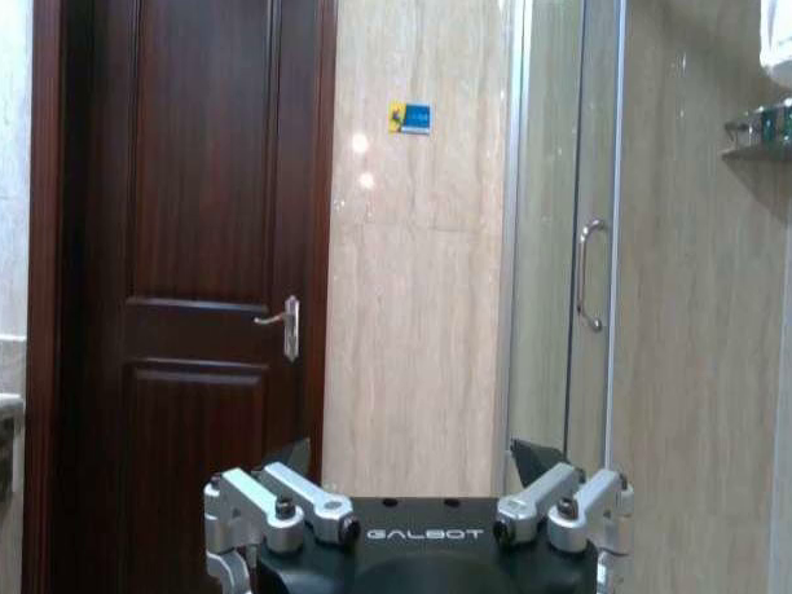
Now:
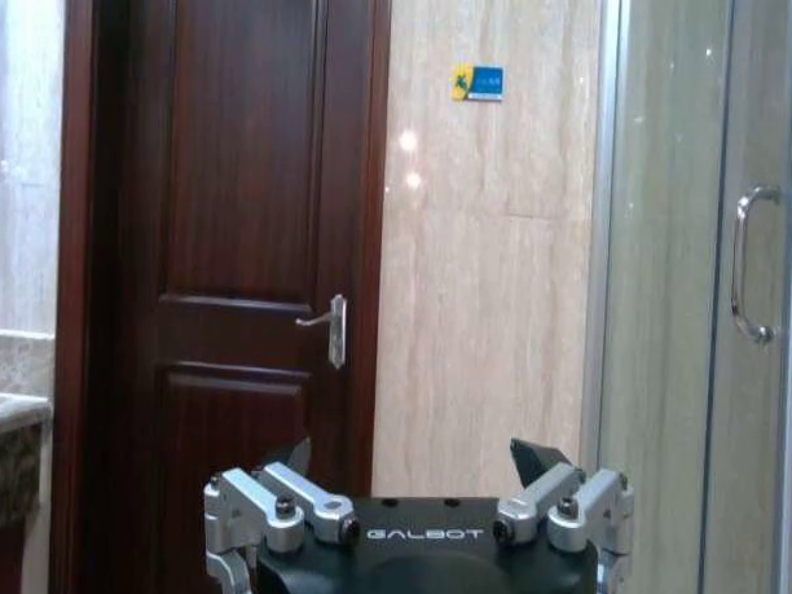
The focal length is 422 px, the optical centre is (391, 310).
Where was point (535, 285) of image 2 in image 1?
[457, 288]
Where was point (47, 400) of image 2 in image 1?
[19, 396]
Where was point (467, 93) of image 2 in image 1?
[401, 126]
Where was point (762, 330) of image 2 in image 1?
[596, 323]
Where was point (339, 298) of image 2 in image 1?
[293, 299]
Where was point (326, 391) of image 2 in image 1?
[281, 381]
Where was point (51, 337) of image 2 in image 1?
[21, 338]
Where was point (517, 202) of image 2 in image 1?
[441, 219]
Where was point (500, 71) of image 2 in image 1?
[427, 109]
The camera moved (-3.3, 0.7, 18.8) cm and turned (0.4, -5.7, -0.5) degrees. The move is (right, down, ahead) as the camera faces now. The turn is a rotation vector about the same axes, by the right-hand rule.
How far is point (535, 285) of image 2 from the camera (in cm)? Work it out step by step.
Match in image 1: (457, 288)
Lens distortion: small
Without the rotation = (457, 288) rotated by (-0.4, 5.7, 0.5) degrees = (501, 291)
Disparity in x = 501 - 535 = -34 px
Pixels from centre = 501 - 391 = 110 px
Depth = (focal length * move right - pixels from centre * move ahead) / disparity = (422 * (-3.3) - 110 * 18.8) / (-34) = (-1392.6 - 2068) / (-34) = -3460.6 / (-34) = 101.8 cm
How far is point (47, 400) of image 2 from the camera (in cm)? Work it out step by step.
Match in image 1: (19, 396)
Lens distortion: small, but non-square pixels can throw off triangulation
Depth ~ 105.9 cm
